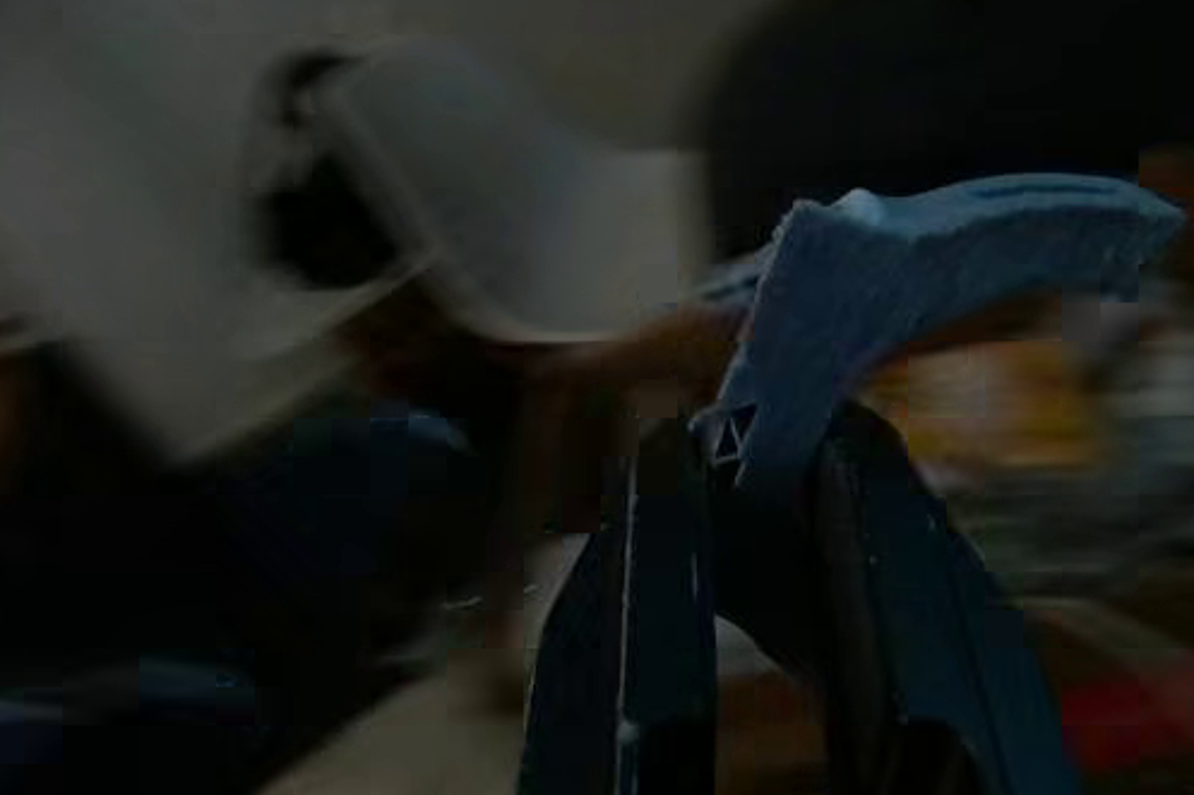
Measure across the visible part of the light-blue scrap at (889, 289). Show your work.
Physical size ≈ 4.3 cm
Edge pixels: (726, 376), (1102, 178)
Size in the image = √((1102 − 726)² + (376 − 178)²) = 425 px
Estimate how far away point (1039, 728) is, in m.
0.07
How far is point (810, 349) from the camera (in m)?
0.09
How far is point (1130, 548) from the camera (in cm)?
40.2
